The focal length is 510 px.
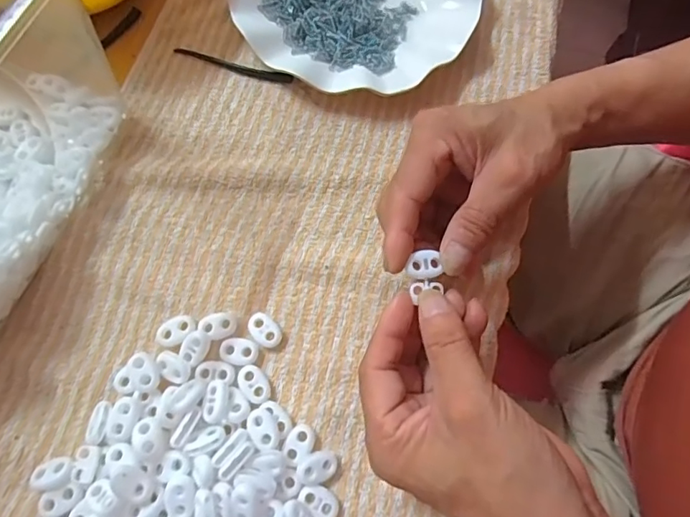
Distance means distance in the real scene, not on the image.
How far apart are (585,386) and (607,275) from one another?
0.086 m

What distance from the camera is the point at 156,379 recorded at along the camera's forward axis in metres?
0.300

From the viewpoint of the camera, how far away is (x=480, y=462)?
0.222 meters

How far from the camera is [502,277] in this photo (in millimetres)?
323

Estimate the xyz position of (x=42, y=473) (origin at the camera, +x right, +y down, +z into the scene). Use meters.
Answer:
(-0.160, 0.112, 0.290)

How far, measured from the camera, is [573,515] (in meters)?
0.218

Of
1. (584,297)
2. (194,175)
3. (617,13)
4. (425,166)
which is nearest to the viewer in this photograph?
(425,166)

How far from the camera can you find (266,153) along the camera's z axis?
344 mm

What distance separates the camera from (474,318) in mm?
275

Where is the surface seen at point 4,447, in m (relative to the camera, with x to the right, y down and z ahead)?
(-0.185, 0.101, 0.297)

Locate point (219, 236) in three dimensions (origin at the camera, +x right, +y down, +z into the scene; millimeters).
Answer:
(-80, -15, 329)

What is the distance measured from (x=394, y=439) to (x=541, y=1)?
1.122 ft

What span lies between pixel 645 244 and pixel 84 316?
1.295 ft

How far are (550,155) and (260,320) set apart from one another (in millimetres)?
191

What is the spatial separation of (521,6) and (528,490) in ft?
1.111

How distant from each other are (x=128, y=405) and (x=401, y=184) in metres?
0.193

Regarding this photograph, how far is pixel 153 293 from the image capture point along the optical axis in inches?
12.58

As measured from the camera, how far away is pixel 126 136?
0.345 m

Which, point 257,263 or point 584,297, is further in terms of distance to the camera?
point 584,297

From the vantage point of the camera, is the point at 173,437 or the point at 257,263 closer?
the point at 173,437

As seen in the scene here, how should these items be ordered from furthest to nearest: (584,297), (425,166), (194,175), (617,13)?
(617,13) > (584,297) > (194,175) > (425,166)

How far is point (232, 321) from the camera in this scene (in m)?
0.314

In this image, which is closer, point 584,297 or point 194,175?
point 194,175
